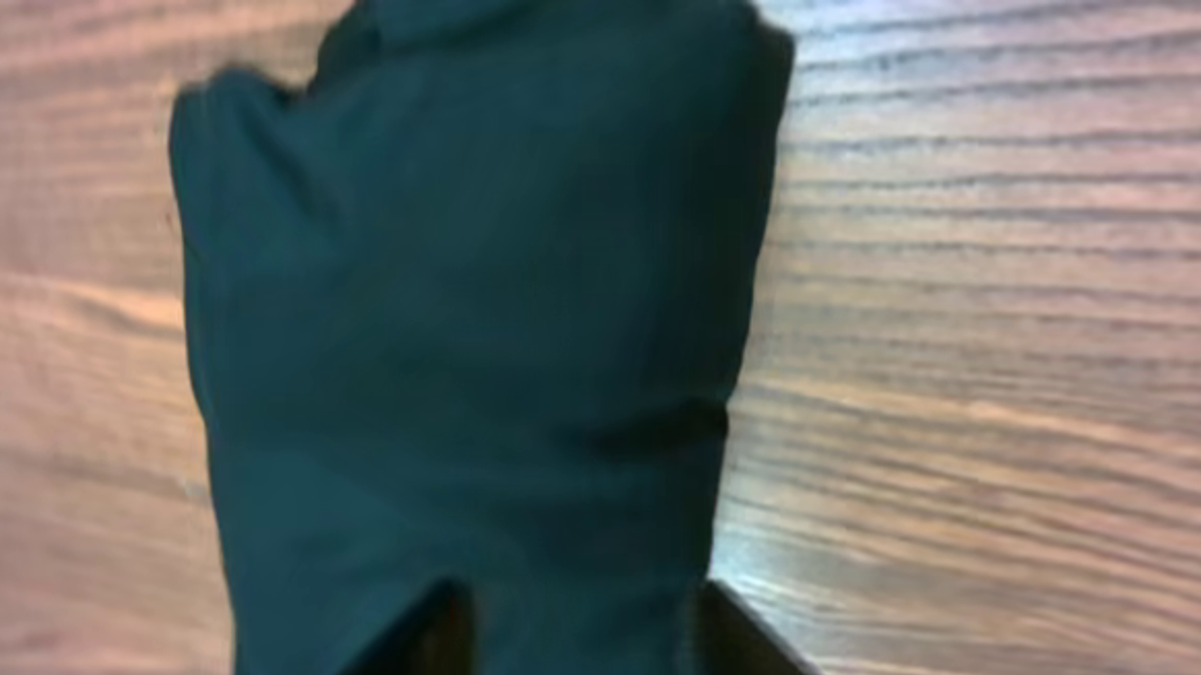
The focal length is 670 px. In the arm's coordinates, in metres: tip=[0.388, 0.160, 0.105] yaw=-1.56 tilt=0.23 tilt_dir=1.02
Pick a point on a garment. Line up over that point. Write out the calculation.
Garment: pixel (473, 213)
Where the gripper would land: (642, 402)
Offset right in the picture ≈ -0.045 m
Offset up in the picture ≈ 0.048 m
Picture right, in the arm's axes = (cos(yaw), sin(yaw)) = (cos(-1.56), sin(-1.56)) = (0.011, -1.000)
Picture up, in the arm's axes = (-sin(yaw), cos(yaw)) = (1.000, 0.011)
Move = offset right · picture right + offset up · picture up = -0.045 · (0.011, -1.000) + 0.048 · (1.000, 0.011) = (0.048, 0.046) m
Goal = tip + move = (0.388, 0.160) + (0.048, 0.046) = (0.436, 0.206) m
Distance to move = √(0.048² + 0.046²) = 0.066 m
Lined up to begin with (within 0.02 m)? 0.066 ≥ 0.02, so no
